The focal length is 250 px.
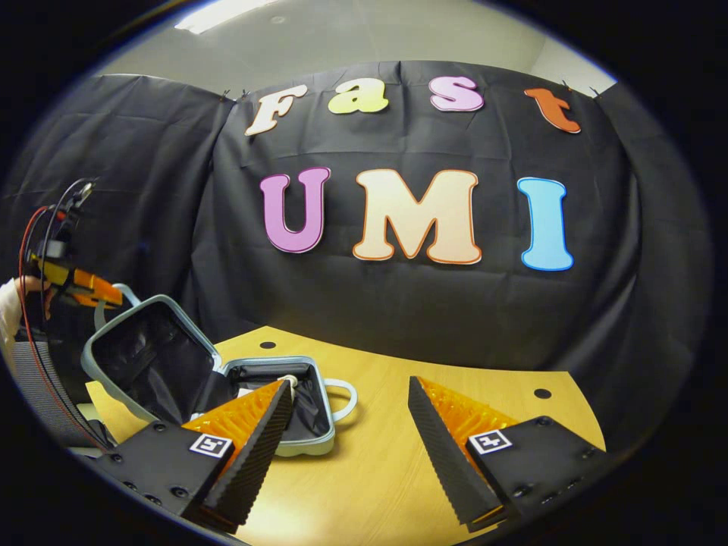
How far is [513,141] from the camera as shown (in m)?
0.58

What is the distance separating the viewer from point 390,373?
629 millimetres

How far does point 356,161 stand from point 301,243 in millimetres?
367

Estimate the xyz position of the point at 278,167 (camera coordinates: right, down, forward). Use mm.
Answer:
(-326, -472, 823)

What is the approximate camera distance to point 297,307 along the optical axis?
0.82 meters

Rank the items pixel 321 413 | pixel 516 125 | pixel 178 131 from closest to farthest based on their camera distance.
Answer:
pixel 321 413
pixel 516 125
pixel 178 131

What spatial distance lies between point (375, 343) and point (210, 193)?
3.463ft

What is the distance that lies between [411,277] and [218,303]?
84.7cm

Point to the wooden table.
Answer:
(396, 485)

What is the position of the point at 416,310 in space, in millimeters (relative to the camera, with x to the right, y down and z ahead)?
(154, 122, 683)

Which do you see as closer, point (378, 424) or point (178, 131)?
point (378, 424)

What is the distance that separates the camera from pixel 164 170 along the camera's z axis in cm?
72.4

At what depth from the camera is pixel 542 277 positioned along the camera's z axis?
0.55m

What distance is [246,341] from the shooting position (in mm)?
765

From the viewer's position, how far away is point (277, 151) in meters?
0.84

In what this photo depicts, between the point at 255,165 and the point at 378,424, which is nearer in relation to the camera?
the point at 378,424

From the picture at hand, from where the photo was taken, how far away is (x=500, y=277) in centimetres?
59.5

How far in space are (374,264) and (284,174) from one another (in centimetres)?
51.3
